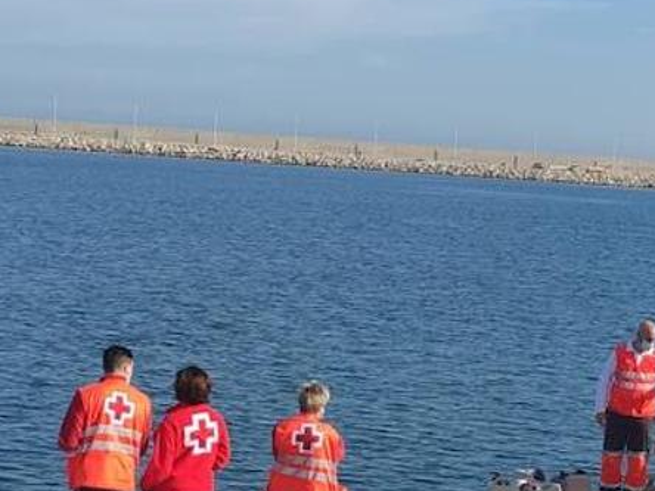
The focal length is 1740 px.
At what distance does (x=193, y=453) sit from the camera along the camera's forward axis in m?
10.8

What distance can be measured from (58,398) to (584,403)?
9.50m

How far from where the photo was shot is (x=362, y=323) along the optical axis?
41.5m

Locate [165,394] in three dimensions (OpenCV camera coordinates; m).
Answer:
(-2.68, 2.48, 28.93)

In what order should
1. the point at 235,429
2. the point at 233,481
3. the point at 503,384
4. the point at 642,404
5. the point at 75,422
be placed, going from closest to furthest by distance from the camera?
1. the point at 75,422
2. the point at 642,404
3. the point at 233,481
4. the point at 235,429
5. the point at 503,384

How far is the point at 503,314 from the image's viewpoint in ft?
152

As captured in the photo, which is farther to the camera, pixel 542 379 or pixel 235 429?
pixel 542 379

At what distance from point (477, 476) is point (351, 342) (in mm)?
14842

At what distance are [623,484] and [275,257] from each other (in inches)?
1986

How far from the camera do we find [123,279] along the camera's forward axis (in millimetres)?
51338

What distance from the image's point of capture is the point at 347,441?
24.1m

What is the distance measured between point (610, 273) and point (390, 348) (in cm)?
3289

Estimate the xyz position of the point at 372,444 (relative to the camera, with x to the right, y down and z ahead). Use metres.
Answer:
(0.63, 2.80, 24.39)

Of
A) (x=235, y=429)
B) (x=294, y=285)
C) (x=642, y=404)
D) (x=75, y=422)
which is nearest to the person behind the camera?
(x=75, y=422)

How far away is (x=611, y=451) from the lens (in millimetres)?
14464

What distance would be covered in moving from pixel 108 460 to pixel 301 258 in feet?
178

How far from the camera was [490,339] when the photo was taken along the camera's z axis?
130 ft

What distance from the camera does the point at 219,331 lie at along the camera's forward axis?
38.9 m

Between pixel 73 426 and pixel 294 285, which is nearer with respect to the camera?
pixel 73 426

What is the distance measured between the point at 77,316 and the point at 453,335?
8640 mm

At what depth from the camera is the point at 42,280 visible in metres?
48.7

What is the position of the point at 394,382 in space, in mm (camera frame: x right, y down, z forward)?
(1203, 2458, 31048)

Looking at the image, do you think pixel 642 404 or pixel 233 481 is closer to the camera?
pixel 642 404
